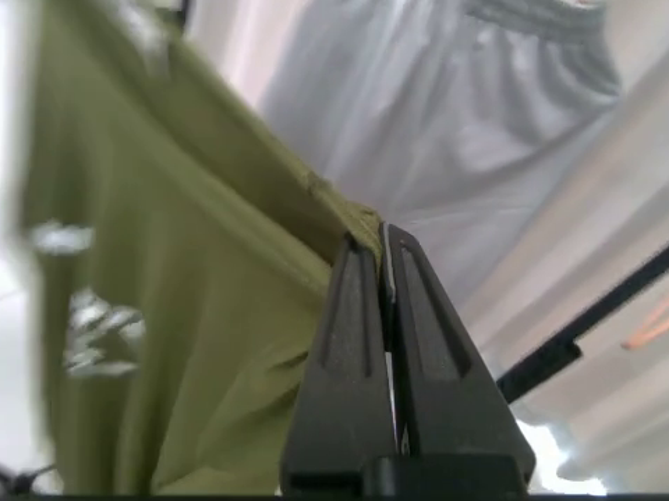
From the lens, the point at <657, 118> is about 91.9 cm away.
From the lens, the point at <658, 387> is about 112.7 cm away.
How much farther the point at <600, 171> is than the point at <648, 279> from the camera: 55.3 cm.
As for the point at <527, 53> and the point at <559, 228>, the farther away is the point at <559, 228>.
